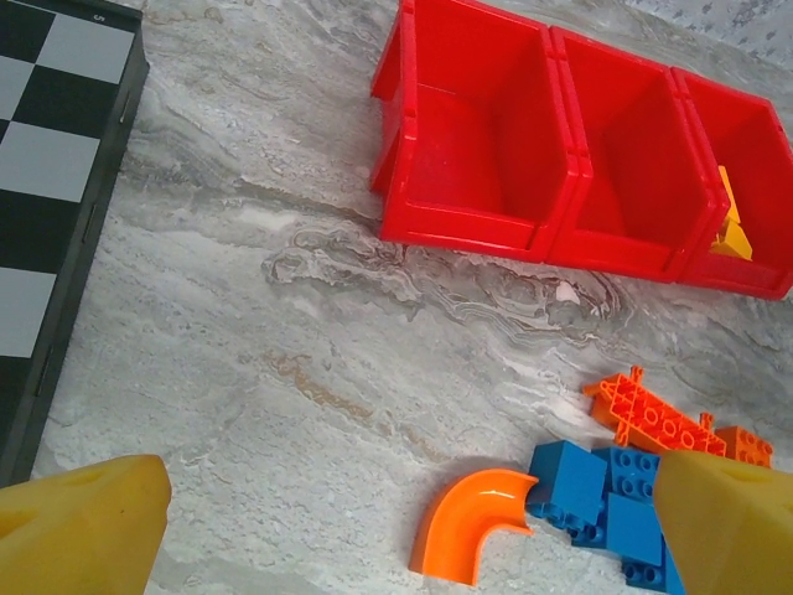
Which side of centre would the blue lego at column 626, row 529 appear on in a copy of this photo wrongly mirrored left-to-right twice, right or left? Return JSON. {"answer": "right"}
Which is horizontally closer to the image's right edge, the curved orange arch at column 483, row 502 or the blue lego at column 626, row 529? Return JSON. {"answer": "the blue lego"}
